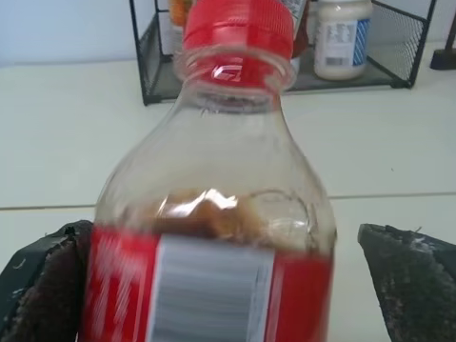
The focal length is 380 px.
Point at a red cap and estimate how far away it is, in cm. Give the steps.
Location: (229, 18)
Endpoints: (188, 18), (292, 27)
Apparent span = √((292 − 188)² + (27 − 18)²) = 104 px
Physical span ≈ 2.4 cm
Distance = focal length × physical span / apparent span = 380 × 2.4 / 104 = 8.8 cm
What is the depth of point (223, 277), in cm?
6.6
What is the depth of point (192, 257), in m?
0.066
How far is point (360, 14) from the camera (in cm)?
40.1
